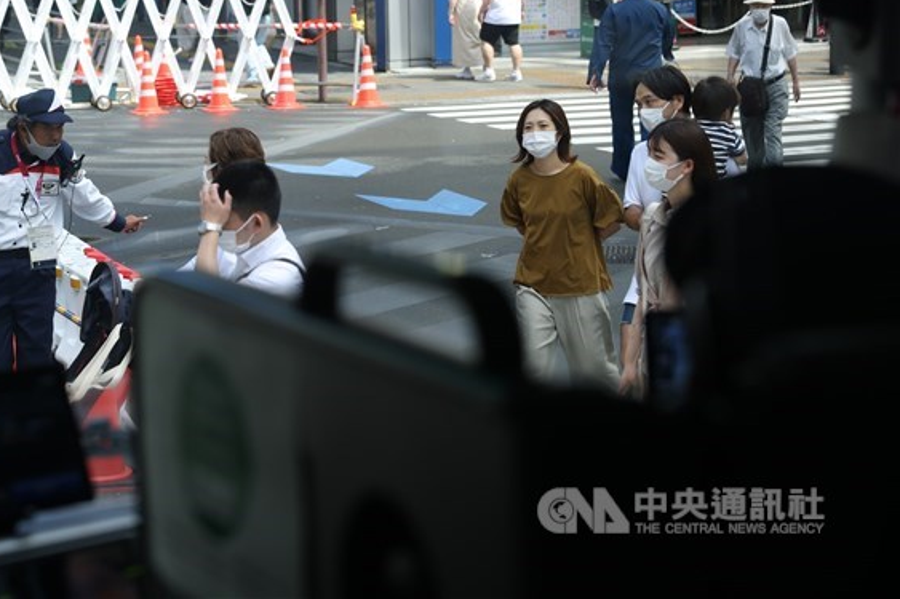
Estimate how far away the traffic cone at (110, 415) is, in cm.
323.0
